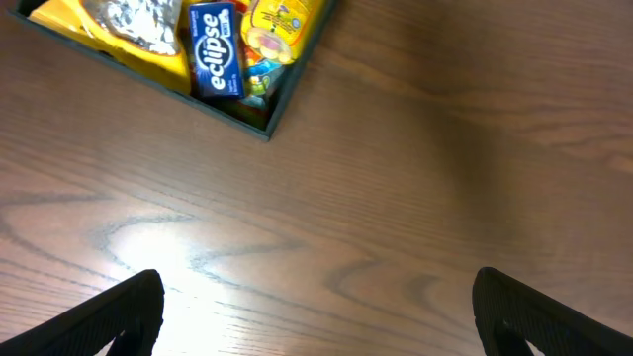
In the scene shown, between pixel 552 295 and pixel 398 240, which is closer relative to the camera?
pixel 398 240

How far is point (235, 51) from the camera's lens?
0.873ft

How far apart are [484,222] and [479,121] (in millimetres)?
116

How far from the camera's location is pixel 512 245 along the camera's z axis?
0.374 m

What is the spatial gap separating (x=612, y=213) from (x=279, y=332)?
0.425m

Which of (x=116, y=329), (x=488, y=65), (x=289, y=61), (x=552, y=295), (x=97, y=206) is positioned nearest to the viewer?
(x=116, y=329)

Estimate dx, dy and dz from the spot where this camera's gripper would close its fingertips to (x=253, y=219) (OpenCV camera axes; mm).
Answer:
(-61, 9, 235)

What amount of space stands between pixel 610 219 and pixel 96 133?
0.588 meters

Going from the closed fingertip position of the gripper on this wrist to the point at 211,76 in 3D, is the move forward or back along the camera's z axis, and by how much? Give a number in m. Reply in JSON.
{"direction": "forward", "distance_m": 0.171}

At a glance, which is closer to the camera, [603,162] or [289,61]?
[289,61]

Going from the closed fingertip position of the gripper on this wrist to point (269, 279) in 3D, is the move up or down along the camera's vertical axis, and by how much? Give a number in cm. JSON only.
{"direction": "down", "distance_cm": 7.3}

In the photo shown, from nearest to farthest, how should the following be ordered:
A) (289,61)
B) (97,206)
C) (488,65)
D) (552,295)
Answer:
(289,61) < (97,206) < (488,65) < (552,295)

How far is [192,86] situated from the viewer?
27.6 cm

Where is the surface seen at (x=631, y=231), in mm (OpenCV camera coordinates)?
(395, 69, 396)

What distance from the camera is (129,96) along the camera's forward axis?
1.010 feet

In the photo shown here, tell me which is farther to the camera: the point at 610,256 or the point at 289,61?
the point at 610,256

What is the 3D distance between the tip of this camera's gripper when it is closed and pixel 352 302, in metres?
0.277

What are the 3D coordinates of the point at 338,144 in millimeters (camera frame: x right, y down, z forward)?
(26, -34, 340)

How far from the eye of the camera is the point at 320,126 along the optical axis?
336mm

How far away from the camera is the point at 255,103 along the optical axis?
292 millimetres

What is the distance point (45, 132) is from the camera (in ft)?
0.980

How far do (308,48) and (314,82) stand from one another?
0.034 meters

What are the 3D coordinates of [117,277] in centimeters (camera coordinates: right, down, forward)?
(-19.4, 9.9, 31.4)

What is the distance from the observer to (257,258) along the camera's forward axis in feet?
1.091

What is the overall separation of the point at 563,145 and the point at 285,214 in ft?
1.107

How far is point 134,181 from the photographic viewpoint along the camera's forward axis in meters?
0.312

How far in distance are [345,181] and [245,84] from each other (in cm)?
14.0
